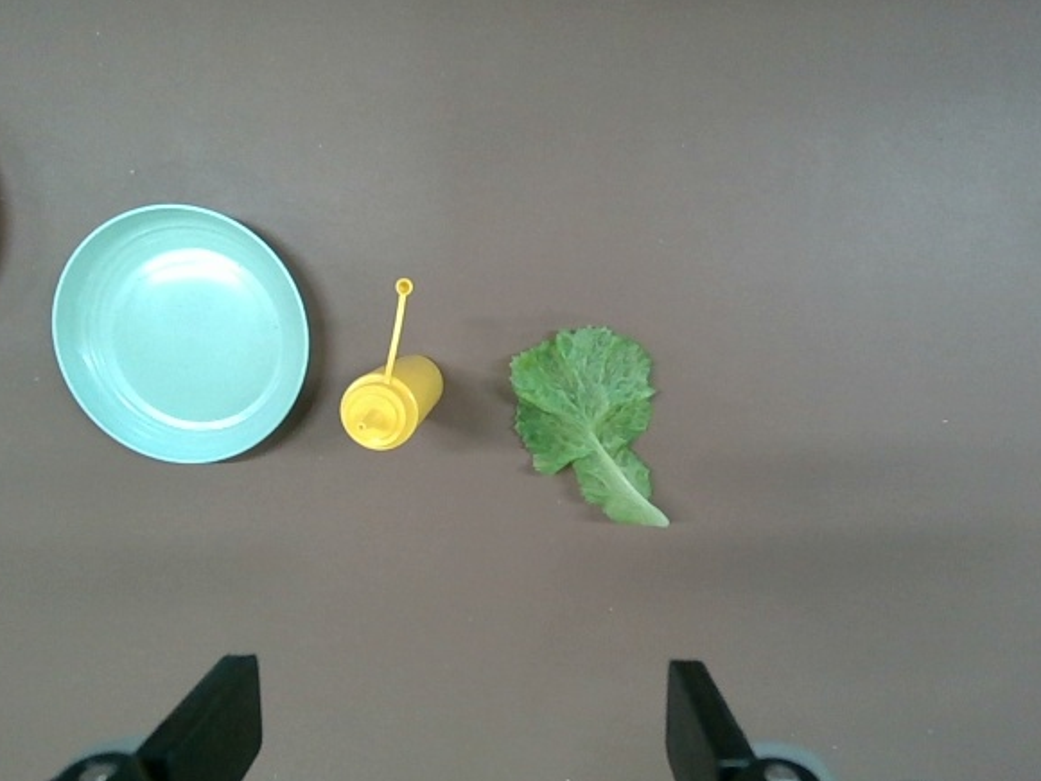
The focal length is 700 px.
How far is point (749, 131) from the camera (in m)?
0.524
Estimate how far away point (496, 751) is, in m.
0.619
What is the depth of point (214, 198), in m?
0.538
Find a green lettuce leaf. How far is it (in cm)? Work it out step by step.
Position in the image: (580, 385)
Edges: (576, 328), (595, 503)
Size in pixels = sqrt((595 - 576)^2 + (503 - 328)^2) = 176 px
True size ≈ 13.9 cm
Distance = focal length * true size / size in pixels = 700 * 13.9 / 176 = 55.3 cm
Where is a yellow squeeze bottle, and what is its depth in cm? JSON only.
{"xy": [390, 401], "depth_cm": 41.1}
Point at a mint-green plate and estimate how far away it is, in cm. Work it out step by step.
Position in the image: (178, 311)
Edges: (180, 205), (180, 462)
Size in pixels = 462 - 205 = 257 px
True size ≈ 19.8 cm
Distance = focal length * true size / size in pixels = 700 * 19.8 / 257 = 53.9 cm
